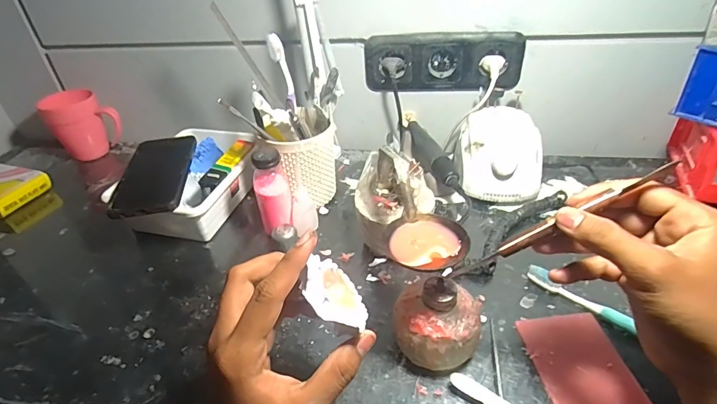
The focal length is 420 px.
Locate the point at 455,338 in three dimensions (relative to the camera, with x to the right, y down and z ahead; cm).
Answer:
(7.9, 11.2, 34.5)

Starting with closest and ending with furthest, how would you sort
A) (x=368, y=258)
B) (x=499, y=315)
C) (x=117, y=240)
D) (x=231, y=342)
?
1. (x=231, y=342)
2. (x=499, y=315)
3. (x=368, y=258)
4. (x=117, y=240)

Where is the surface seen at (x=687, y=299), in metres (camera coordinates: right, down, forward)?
(0.184, 0.055, 0.235)

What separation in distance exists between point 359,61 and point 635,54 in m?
0.378

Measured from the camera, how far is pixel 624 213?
30.0 cm

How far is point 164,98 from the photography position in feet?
2.257

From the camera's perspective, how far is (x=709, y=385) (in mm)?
241

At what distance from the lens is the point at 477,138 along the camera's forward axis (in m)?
0.544

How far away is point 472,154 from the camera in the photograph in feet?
1.782

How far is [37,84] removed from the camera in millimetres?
883

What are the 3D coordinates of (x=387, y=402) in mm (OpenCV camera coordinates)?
(24, 166, 348)

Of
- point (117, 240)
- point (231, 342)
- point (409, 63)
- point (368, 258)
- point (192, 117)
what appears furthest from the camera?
point (192, 117)

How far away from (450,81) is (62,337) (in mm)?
562

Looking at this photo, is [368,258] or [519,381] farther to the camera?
[368,258]

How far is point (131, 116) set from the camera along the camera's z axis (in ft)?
2.301

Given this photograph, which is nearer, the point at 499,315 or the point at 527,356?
the point at 527,356

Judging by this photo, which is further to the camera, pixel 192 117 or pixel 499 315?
pixel 192 117

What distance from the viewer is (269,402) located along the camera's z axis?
262 millimetres

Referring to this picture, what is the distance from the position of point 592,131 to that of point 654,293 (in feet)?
1.508

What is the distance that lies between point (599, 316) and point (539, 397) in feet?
0.359

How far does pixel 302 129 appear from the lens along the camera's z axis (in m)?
0.477

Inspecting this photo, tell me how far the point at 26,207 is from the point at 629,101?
0.876 m

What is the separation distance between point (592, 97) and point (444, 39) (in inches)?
9.23
